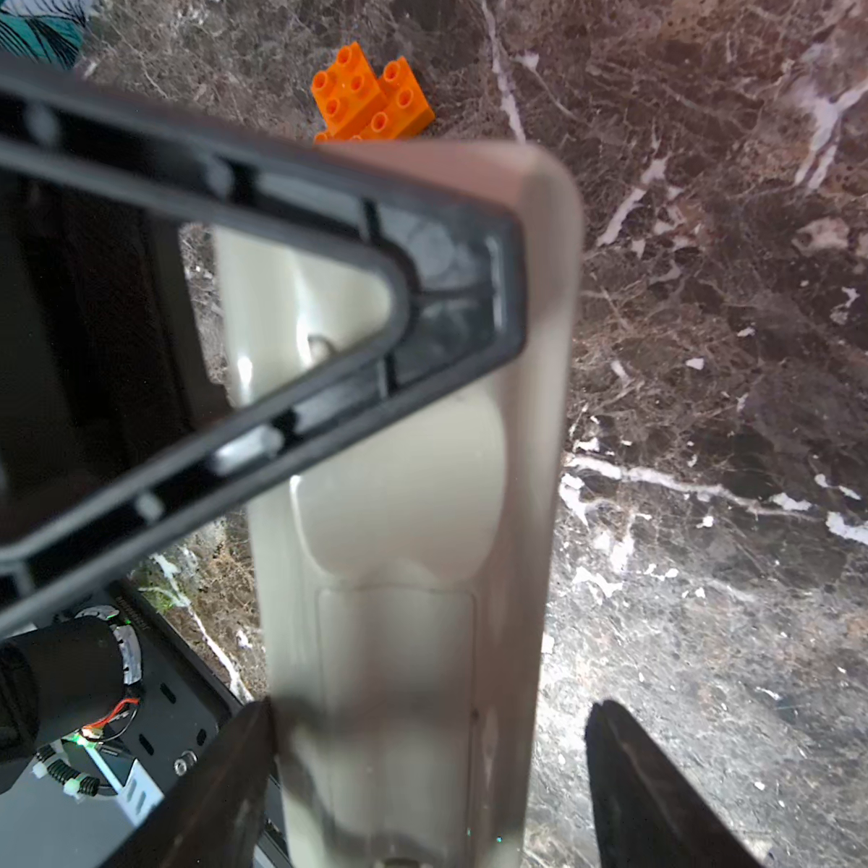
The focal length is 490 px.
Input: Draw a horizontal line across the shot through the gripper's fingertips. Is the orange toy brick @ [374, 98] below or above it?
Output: In the shot, the orange toy brick @ [374, 98] is above the gripper's fingertips.
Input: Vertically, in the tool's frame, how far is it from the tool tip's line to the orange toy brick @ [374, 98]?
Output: The orange toy brick @ [374, 98] is 12.5 centimeters up.
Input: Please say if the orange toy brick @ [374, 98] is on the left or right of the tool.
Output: That's left.
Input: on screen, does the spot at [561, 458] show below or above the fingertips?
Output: In the image, the spot at [561, 458] is above the fingertips.
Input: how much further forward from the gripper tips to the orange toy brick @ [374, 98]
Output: 22.4 centimeters forward.
